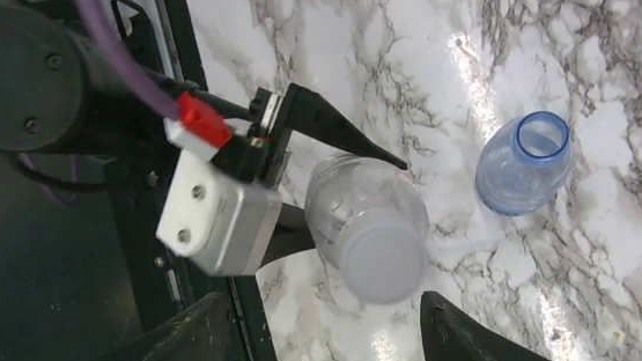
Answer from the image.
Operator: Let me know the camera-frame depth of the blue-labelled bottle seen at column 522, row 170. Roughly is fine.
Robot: I'd say 28 centimetres.
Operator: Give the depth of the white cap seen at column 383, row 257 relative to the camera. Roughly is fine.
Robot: Roughly 16 centimetres.
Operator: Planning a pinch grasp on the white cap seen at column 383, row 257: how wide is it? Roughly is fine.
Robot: 3 centimetres or so.
